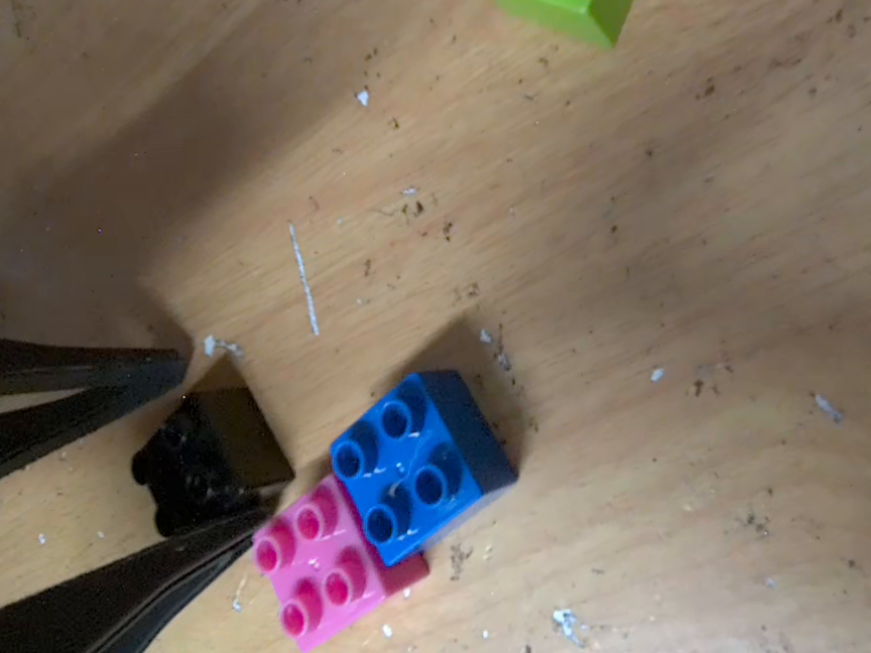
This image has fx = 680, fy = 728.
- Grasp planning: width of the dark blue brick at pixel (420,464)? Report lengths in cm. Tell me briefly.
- 3.5 cm wide.
